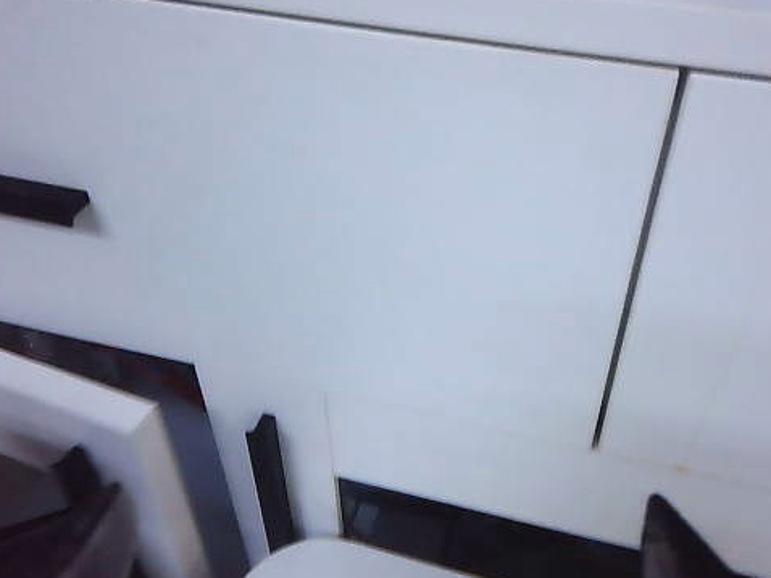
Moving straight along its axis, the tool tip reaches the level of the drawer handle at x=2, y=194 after 19.7 cm.
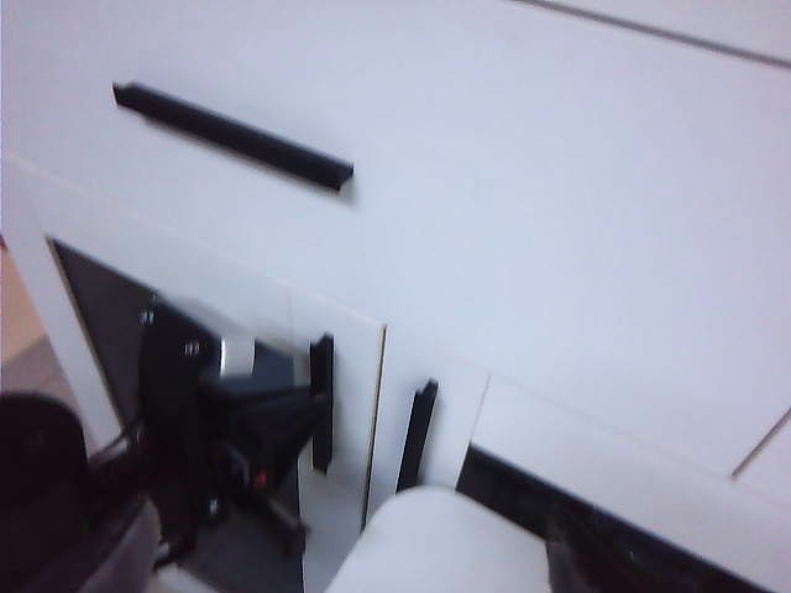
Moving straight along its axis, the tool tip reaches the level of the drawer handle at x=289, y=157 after 21.2 cm.
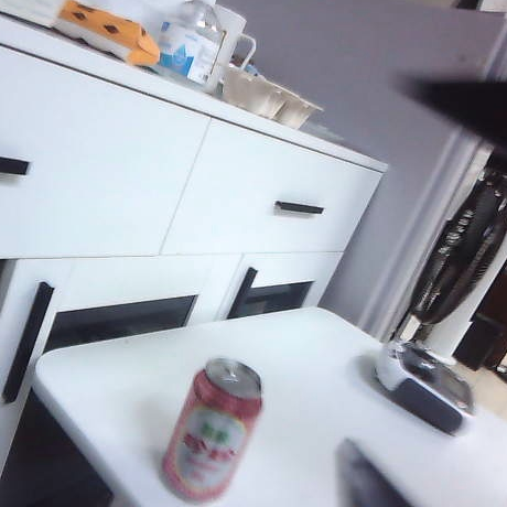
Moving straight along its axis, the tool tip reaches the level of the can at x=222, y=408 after 22.6 cm.
